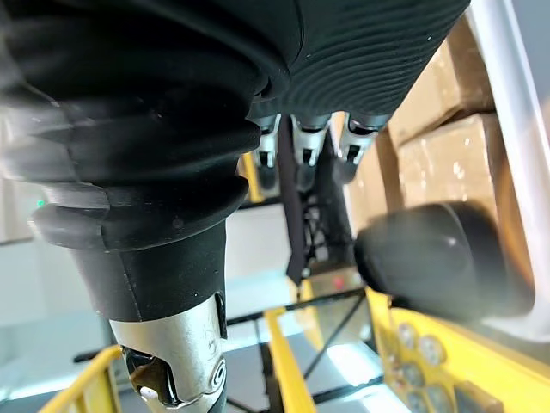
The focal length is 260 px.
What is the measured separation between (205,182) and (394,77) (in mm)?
66

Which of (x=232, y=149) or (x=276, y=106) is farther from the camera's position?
(x=276, y=106)

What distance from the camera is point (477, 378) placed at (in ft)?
1.904

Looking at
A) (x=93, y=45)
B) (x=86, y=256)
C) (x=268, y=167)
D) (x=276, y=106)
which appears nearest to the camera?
(x=93, y=45)

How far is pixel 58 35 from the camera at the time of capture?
0.039 metres

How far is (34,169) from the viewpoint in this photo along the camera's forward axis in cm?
5.0

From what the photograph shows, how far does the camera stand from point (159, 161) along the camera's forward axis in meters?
0.051

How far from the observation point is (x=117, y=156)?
0.049 m

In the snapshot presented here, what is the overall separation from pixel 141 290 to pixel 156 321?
0.012 m

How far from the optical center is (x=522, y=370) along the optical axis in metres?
0.548

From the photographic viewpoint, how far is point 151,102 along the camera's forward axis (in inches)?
1.89

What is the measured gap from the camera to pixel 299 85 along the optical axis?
7.7 cm

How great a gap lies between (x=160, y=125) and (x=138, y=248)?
2.7 centimetres

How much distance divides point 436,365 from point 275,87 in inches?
35.49

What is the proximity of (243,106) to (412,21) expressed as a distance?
4.5 cm

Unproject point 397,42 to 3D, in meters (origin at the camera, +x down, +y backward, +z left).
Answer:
(-0.045, -0.066, -0.033)

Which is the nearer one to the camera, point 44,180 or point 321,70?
point 44,180

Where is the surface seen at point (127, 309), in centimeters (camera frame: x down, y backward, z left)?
(2.4, -6.9, 3.7)

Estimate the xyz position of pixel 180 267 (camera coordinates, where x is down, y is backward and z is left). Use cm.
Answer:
(1.3, -6.8, 2.3)

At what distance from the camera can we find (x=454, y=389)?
2.138 ft

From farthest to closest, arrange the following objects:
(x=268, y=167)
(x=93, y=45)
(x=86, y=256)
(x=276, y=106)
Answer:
1. (x=268, y=167)
2. (x=276, y=106)
3. (x=86, y=256)
4. (x=93, y=45)

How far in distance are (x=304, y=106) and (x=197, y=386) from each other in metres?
0.099

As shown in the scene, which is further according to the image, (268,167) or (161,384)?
(268,167)
